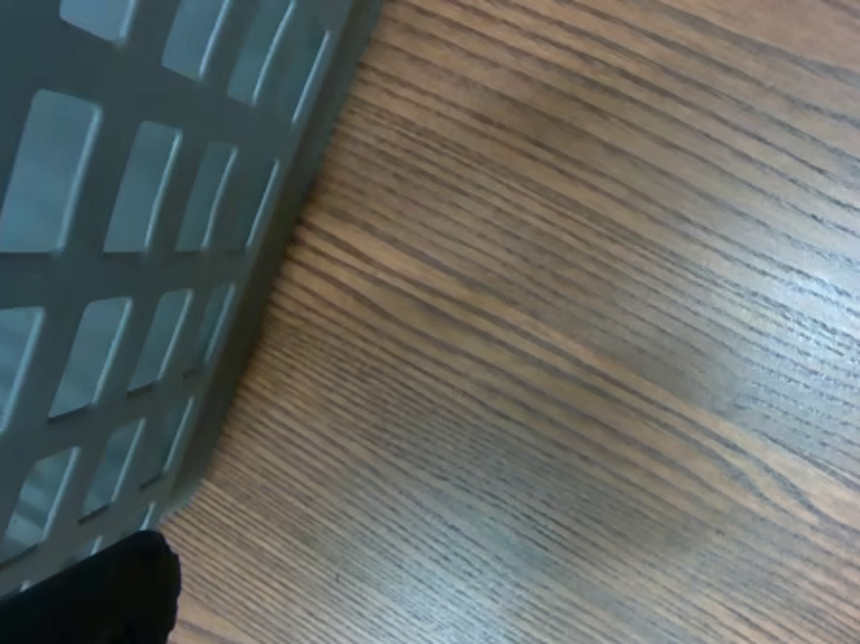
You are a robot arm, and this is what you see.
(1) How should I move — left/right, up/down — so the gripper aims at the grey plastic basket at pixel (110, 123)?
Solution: 69 mm to the left and 60 mm up
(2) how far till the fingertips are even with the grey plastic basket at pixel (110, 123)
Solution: 43 mm
